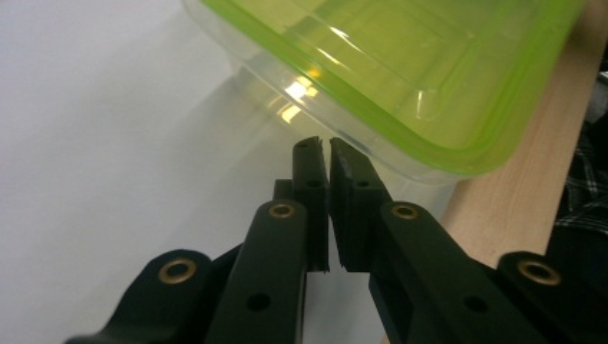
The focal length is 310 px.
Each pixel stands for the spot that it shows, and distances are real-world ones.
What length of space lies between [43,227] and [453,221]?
0.157 metres

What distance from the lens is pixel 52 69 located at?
4.94 inches

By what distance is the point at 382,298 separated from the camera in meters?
0.076

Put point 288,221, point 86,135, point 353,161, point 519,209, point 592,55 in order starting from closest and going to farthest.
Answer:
1. point 288,221
2. point 353,161
3. point 86,135
4. point 519,209
5. point 592,55

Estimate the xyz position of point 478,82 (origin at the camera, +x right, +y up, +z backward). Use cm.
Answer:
(9.7, 5.0, -17.2)

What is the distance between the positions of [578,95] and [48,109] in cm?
28.5

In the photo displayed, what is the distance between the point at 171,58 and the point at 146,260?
89 millimetres

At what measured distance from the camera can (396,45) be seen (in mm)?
172

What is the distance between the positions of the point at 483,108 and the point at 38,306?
20.4 cm

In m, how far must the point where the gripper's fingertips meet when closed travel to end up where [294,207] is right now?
0.040

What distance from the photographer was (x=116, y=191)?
11.2cm

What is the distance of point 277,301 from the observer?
4.9cm

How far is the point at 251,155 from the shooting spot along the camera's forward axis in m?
0.129

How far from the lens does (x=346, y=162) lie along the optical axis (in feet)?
0.301

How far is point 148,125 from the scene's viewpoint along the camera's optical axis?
125mm

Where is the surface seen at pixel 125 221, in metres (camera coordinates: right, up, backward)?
(-0.062, -0.017, -0.108)

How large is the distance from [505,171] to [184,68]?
0.163m

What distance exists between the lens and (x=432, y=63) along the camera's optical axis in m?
0.172

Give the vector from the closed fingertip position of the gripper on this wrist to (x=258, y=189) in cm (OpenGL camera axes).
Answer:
(-2.8, -0.5, -1.2)

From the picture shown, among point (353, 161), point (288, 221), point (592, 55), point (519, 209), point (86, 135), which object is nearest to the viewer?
point (288, 221)

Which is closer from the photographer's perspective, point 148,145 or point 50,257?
point 50,257

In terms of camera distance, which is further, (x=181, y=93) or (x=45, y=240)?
(x=181, y=93)

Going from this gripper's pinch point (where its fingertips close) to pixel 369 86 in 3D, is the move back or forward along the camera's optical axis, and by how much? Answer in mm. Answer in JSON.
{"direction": "forward", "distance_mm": 45}

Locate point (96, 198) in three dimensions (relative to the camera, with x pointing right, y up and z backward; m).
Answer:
(-0.073, -0.009, -0.109)

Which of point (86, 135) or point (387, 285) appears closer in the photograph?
point (387, 285)

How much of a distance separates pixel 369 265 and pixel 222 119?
8.6cm

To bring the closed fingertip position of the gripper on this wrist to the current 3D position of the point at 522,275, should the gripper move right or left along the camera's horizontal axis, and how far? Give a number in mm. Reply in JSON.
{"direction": "right", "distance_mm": 30}
